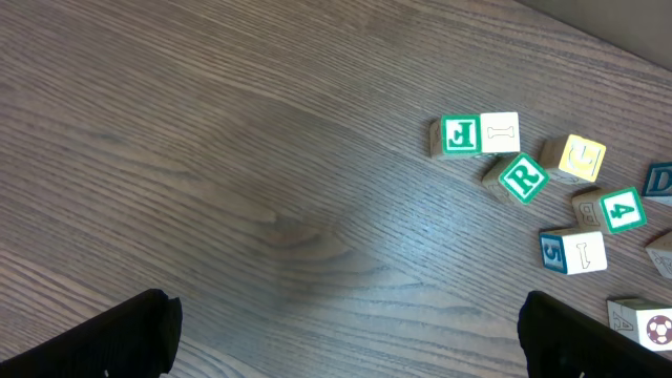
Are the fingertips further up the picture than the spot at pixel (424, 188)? No.
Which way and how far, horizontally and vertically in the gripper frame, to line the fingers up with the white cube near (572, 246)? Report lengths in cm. Move 17.9 cm right and 7.7 cm down.
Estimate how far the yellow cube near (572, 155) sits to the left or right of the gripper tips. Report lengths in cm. Probably 18.1 cm right.
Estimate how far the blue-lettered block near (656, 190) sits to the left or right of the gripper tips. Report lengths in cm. Probably 26.1 cm right.
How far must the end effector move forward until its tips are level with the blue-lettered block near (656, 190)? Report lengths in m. The blue-lettered block near (656, 190) is 0.176 m ahead.
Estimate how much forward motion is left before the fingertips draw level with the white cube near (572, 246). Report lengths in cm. The white cube near (572, 246): 14.0 cm.
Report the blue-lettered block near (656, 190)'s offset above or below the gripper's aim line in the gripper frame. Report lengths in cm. It's 4.9 cm down in the gripper's frame.
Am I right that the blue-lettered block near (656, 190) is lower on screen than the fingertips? No.
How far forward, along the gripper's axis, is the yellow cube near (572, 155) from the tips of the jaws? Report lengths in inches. Estimated 6.8 in.
